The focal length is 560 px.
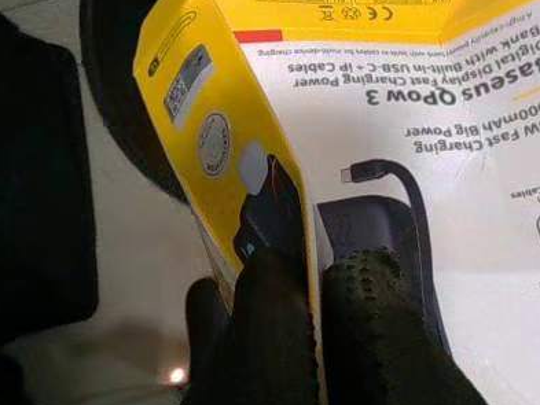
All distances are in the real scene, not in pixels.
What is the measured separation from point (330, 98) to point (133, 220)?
47.9 cm

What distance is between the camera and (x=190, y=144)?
0.129 m

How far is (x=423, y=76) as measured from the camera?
0.148 meters

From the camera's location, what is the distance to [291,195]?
0.326 feet

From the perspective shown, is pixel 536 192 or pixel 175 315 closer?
pixel 536 192

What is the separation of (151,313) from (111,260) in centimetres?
7.3

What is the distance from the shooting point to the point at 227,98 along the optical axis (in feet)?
0.388

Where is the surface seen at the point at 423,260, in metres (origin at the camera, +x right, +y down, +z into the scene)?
(0.035, 0.013, 0.127)

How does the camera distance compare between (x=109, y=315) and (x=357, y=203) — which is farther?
(x=109, y=315)

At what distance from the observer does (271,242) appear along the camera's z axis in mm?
104

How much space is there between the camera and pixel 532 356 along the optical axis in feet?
0.383

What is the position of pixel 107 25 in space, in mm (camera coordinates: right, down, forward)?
(-101, -110, 350)

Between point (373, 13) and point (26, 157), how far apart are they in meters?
0.443

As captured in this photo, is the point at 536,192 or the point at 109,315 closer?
the point at 536,192

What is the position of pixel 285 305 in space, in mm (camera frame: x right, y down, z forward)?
(2, 13, 71)

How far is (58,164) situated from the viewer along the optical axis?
0.553 metres

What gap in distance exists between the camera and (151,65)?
139mm

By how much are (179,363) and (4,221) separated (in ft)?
0.754

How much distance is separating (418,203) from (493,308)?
3.0 centimetres

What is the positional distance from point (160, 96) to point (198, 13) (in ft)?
0.073

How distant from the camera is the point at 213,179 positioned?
0.122m
